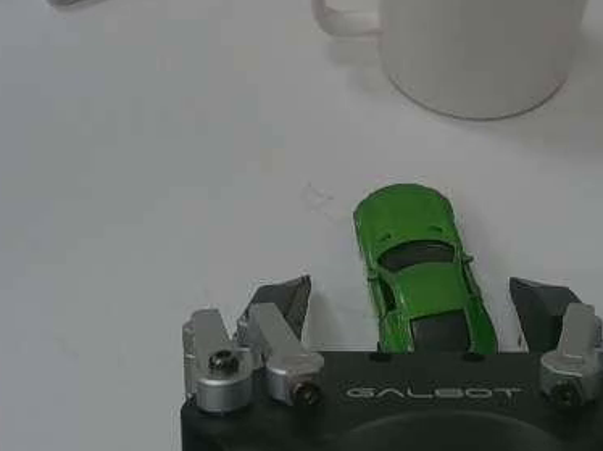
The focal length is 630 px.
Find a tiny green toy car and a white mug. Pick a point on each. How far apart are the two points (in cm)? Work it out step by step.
Tiny green toy car: at (426, 297), depth ≈ 20.5 cm
White mug: at (476, 20), depth ≈ 24.2 cm
Offset across the image ≈ 10.1 cm
Depth offset = 24.2 − 20.5 = 3.7 cm
Total distance = √(offset across the image² + depth offset²) = √(10.1² + 3.7²) = 10.8 cm
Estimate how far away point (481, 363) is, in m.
0.138
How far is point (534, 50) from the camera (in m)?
0.257
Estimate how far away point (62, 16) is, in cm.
32.4
